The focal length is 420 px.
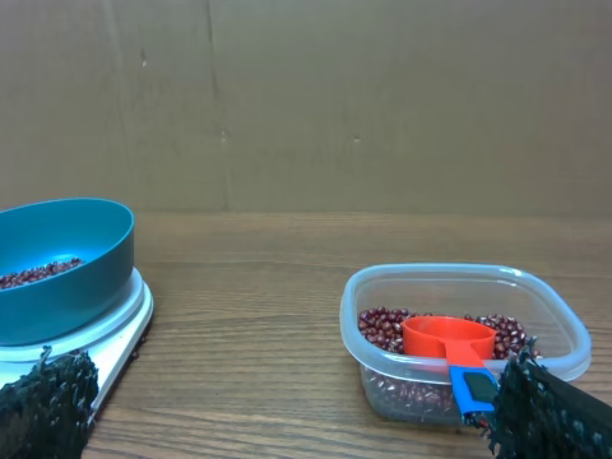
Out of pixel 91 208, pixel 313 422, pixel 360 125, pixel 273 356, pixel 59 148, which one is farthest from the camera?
pixel 59 148

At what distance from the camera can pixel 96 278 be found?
1.037 feet

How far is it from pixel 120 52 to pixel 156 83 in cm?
6.0

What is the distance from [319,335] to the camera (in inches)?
15.01

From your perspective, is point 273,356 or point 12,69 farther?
point 12,69

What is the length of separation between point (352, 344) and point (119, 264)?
20.2cm

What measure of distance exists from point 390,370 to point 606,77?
50.6cm

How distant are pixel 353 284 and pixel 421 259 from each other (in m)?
0.205

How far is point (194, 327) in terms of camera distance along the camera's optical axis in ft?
1.299

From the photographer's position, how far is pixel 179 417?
30.5cm

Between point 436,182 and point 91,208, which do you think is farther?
point 436,182

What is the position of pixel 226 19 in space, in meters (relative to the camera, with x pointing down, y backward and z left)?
(-0.270, -0.528, 0.103)

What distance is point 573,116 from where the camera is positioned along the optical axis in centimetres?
54.5

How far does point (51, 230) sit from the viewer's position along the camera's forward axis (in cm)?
41.5

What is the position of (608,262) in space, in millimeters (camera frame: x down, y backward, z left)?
(38, -486, -354)

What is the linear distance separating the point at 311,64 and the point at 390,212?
240 millimetres

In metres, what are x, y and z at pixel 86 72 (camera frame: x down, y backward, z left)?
(-0.221, -0.571, 0.308)

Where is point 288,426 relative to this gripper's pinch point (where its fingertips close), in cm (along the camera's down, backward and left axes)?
(10.7, -20.1, 1.1)

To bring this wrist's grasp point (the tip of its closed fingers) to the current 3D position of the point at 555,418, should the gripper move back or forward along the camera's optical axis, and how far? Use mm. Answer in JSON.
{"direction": "back", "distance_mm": 18}

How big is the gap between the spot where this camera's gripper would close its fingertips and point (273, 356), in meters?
0.277

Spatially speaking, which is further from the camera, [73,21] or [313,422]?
[73,21]

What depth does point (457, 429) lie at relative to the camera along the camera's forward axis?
0.958ft

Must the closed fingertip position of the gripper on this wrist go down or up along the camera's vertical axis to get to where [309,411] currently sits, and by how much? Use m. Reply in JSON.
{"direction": "down", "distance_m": 0.101}

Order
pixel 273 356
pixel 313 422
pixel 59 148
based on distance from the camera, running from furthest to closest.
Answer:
pixel 59 148 → pixel 273 356 → pixel 313 422

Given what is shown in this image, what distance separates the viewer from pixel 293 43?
1.750 ft

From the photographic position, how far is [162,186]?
638 millimetres

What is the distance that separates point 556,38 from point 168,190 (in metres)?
0.565
